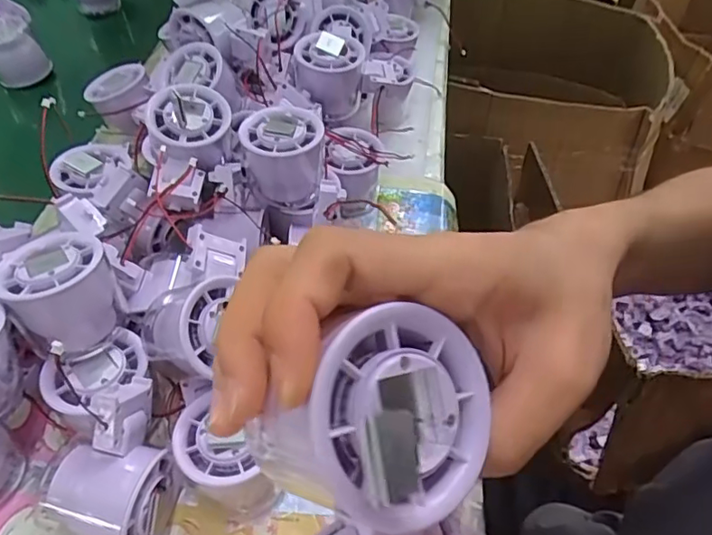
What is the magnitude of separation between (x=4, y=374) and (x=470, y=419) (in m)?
0.268

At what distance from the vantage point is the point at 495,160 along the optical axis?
922mm

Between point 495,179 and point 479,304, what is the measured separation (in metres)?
0.803

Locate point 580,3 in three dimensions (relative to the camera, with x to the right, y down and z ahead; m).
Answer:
(0.407, -0.479, 1.048)

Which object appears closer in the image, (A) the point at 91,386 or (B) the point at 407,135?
(A) the point at 91,386

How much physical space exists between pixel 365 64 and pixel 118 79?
227mm

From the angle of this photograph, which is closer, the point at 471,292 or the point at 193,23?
the point at 471,292

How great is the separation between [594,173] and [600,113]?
3.71 inches

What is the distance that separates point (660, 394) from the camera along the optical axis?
594 mm

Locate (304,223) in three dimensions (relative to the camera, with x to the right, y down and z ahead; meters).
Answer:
(-0.038, -0.033, 0.435)

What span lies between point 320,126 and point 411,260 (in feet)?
0.892

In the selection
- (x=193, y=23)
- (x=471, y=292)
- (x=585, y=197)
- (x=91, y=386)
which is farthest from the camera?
(x=585, y=197)

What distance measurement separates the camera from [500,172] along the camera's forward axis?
0.925 metres

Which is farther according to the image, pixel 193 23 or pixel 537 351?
pixel 193 23

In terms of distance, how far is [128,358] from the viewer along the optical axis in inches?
13.82

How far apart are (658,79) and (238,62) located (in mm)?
959

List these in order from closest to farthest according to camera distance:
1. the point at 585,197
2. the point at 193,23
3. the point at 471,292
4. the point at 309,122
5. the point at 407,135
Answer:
the point at 471,292 < the point at 309,122 < the point at 193,23 < the point at 407,135 < the point at 585,197

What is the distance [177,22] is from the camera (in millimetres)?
515

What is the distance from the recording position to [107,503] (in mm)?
299

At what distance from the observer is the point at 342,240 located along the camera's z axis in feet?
0.513

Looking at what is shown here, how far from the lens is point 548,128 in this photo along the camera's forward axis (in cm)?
88.6

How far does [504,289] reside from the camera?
0.171 meters

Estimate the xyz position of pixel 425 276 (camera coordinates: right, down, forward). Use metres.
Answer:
(0.019, 0.002, 0.162)
